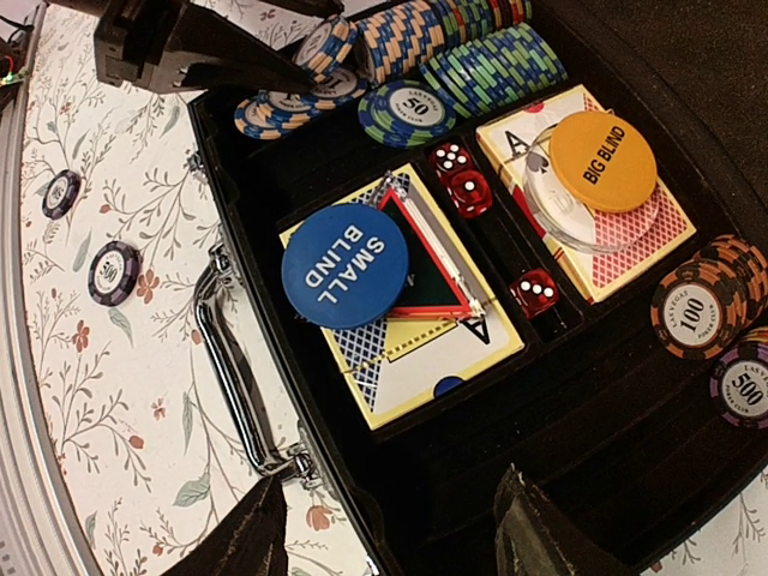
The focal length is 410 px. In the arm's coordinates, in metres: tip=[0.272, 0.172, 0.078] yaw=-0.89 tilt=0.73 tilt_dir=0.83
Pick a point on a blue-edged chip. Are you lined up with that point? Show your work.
Blue-edged chip: pixel (345, 258)
Where the gripper would land if lowered straight down: (412, 460)
Offset right in the picture ≈ -0.020 m
Offset up in the picture ≈ 0.075 m
Picture right, in the arm's axes = (cos(yaw), sin(yaw)) = (cos(-0.89), sin(-0.89)) = (0.629, -0.777)
Picture up, in the arm's axes = (-sin(yaw), cos(yaw)) = (0.777, 0.629)
Move = offset right * picture right + offset up * picture up = -0.020 * (0.629, -0.777) + 0.075 * (0.777, 0.629) = (0.046, 0.063) m
Target = tip + move = (0.272, 0.172) + (0.046, 0.063) = (0.318, 0.235) m
Distance to move = sqrt(0.046^2 + 0.063^2) = 0.078 m
Lined up (within 0.02 m)? 0.078 >= 0.02, so no
